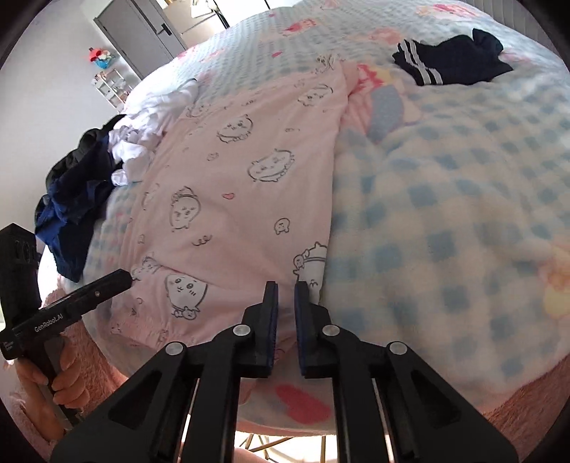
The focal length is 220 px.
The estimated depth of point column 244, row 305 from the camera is 5 inches.
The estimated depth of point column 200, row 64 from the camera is 24 inches.
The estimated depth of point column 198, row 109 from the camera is 12 inches.
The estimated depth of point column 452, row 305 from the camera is 3 inches.
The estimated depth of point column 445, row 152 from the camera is 4 inches.
